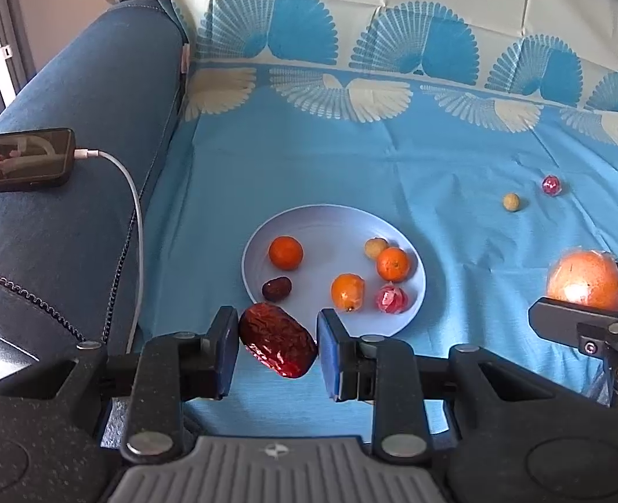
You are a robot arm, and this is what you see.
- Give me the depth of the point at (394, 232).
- About 500 millimeters.
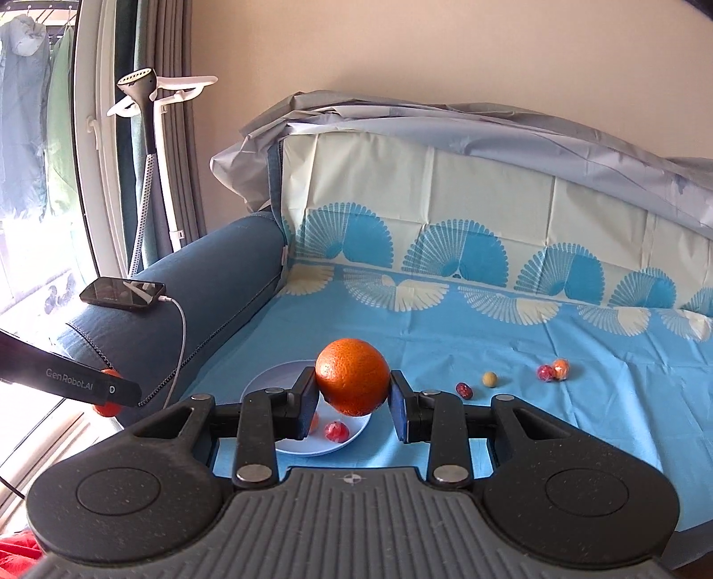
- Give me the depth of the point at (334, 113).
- About 781 millimeters.
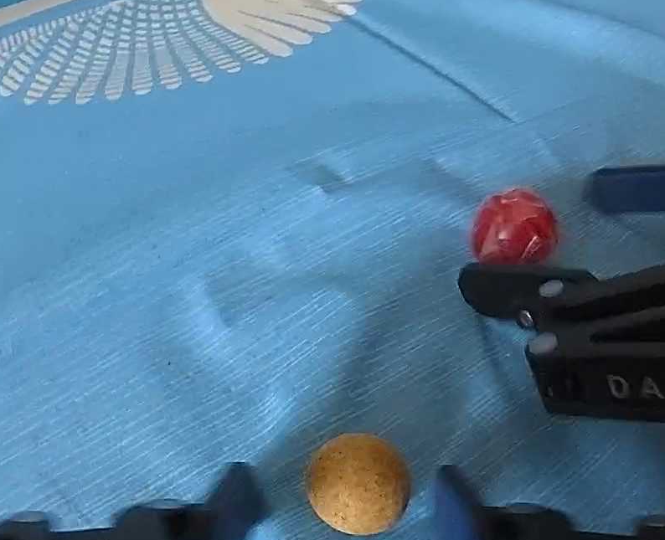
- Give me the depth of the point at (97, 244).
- About 216 millimeters.
